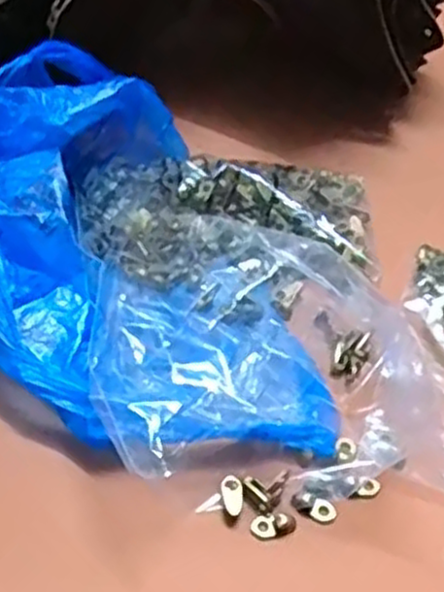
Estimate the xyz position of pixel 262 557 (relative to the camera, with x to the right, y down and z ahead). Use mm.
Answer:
(16, 106, 301)

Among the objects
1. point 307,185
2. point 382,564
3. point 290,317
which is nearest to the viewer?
point 382,564

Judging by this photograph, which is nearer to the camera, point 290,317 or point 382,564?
point 382,564

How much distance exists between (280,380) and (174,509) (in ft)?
0.27

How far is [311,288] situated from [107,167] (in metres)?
0.15

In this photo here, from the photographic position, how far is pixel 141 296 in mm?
380

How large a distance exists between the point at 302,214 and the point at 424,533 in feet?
0.58

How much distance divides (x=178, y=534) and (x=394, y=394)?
0.12 metres

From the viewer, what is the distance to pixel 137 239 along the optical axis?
411 mm

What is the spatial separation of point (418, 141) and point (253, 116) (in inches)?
6.35

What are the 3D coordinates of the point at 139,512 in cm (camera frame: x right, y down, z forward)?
(-3.5, 9.2, 31.2)

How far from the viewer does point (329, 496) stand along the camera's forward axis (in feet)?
1.05

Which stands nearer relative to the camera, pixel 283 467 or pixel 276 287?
pixel 283 467

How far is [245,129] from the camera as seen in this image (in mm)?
636

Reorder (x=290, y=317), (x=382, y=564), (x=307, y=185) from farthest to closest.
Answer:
(x=307, y=185)
(x=290, y=317)
(x=382, y=564)

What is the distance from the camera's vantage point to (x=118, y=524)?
31.1cm

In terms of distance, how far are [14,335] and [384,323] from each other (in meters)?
0.18

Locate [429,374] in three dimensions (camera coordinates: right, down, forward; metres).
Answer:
(0.098, 0.038, 0.371)

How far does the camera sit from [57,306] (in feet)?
1.16

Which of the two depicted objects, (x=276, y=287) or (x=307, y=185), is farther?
(x=307, y=185)

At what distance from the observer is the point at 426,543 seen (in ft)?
1.02

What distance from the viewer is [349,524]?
31.4 cm

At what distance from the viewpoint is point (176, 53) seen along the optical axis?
549 millimetres
